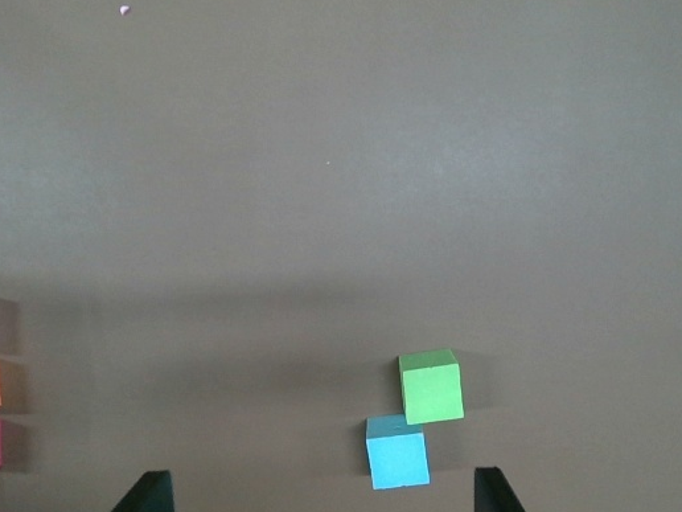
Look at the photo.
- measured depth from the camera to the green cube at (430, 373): 52.8cm.
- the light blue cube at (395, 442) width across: 6.2cm.
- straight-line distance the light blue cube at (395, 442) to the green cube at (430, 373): 8.4cm.
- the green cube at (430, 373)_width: 6.1cm.
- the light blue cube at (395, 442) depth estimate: 54.2cm.
